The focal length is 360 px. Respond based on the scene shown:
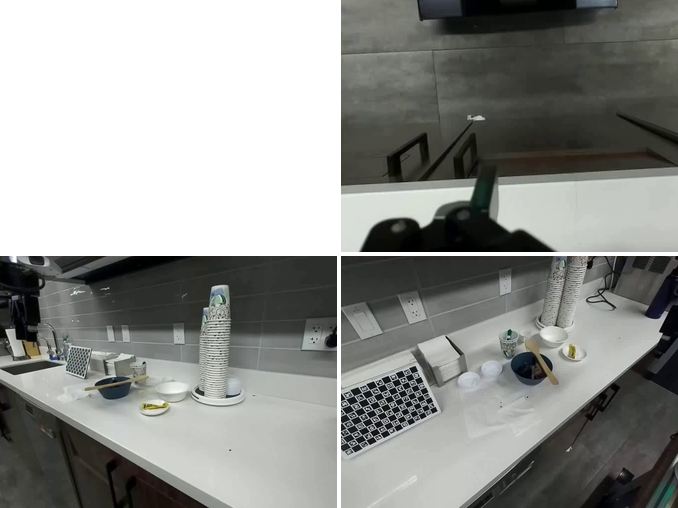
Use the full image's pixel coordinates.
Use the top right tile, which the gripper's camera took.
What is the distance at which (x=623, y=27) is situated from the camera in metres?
1.37

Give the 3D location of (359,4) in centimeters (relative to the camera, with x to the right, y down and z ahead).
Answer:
(-56.3, -45.9, 141.2)

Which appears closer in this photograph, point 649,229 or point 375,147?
point 649,229

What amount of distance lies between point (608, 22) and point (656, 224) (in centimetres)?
104.0

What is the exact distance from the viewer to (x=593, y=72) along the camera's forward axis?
1.40m

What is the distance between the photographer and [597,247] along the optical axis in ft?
1.62

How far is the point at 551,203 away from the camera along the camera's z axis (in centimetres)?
48.8

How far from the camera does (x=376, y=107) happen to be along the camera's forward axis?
146.6 cm

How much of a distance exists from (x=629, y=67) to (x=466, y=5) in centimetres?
64.8

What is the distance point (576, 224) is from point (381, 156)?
1.515 ft

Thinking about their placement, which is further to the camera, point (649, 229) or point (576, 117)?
point (576, 117)

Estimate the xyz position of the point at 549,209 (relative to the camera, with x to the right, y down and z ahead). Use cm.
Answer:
(5.5, 11.4, 49.0)

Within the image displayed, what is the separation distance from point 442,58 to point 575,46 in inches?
20.18

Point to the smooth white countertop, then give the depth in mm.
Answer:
(625, 221), 489 mm

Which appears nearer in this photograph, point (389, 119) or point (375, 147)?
point (375, 147)

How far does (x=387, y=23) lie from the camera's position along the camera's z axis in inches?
55.73

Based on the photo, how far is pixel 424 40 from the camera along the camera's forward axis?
1.42 m

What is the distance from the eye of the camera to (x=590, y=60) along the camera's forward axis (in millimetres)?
1391
